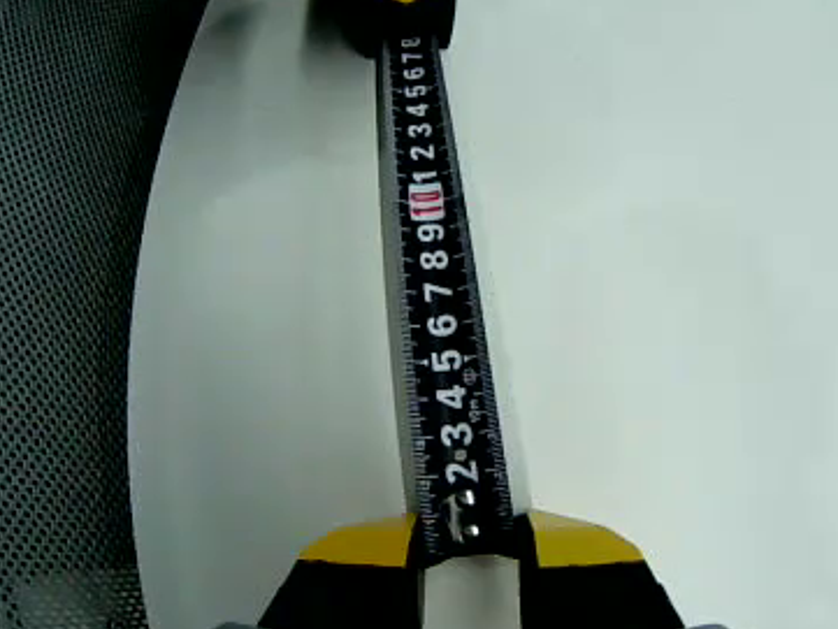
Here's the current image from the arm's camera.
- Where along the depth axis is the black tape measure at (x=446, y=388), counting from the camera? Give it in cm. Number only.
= 13.0
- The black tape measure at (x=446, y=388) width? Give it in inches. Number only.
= 1.0
